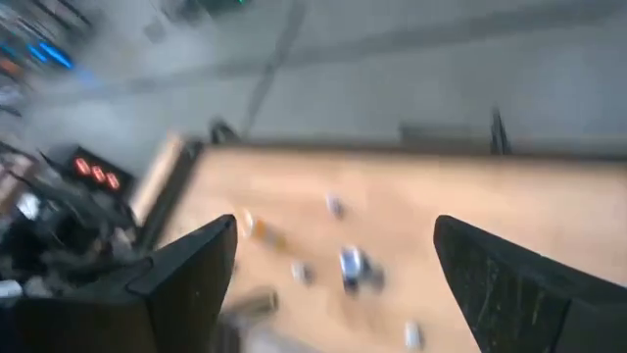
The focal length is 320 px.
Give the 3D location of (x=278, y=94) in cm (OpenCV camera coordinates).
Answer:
(-23.5, -56.8, 220.8)

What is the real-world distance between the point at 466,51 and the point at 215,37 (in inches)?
96.73

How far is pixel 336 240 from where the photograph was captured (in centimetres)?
52.7

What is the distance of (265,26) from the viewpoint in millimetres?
2733

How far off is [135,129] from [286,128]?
1852 mm

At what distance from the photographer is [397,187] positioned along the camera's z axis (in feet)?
1.685

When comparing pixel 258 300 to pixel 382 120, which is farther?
pixel 382 120

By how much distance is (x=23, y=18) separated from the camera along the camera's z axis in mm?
3738

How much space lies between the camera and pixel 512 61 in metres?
1.448

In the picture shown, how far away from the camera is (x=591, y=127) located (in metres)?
1.160

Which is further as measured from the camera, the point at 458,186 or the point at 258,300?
the point at 258,300

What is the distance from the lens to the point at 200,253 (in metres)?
0.074

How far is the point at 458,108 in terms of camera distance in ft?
4.836

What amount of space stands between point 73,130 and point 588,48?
462.0cm

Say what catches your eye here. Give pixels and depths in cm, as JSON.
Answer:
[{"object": "bottles", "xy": [354, 267], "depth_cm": 48.4}]

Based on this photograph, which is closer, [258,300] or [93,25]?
[258,300]

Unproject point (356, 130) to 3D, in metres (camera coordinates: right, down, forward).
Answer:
(0.235, -0.246, 1.720)

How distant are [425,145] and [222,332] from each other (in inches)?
18.47
